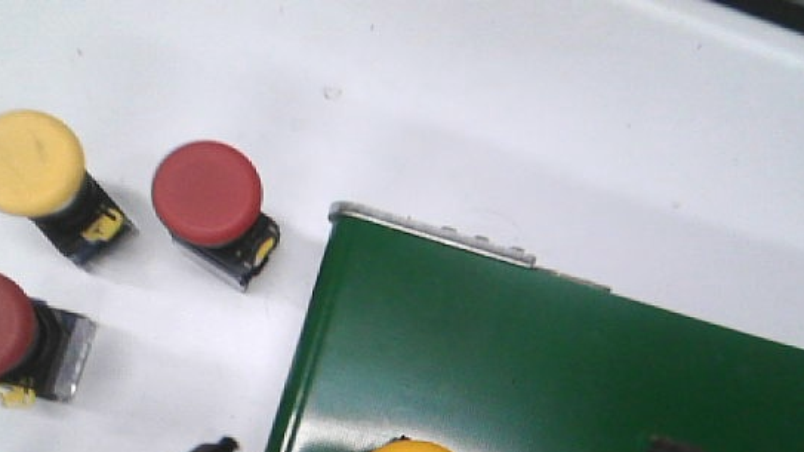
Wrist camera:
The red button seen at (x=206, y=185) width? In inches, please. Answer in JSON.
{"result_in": 1.5}

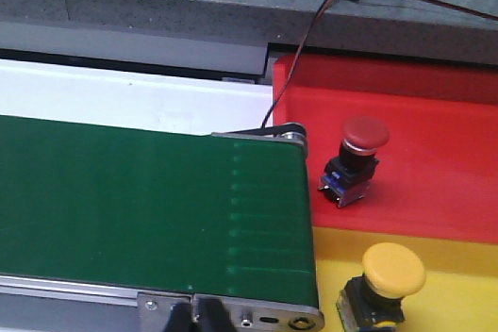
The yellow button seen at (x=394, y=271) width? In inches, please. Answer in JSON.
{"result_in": 1.5}

